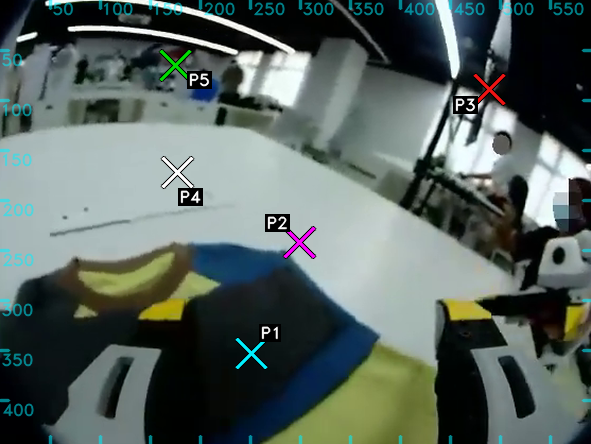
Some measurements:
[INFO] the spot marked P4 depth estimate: 368 mm
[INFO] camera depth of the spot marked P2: 298 mm
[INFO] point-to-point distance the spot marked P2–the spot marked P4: 261 mm
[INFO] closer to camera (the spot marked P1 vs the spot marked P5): the spot marked P1
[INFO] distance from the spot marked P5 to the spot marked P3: 5845 mm
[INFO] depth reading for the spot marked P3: 537 mm
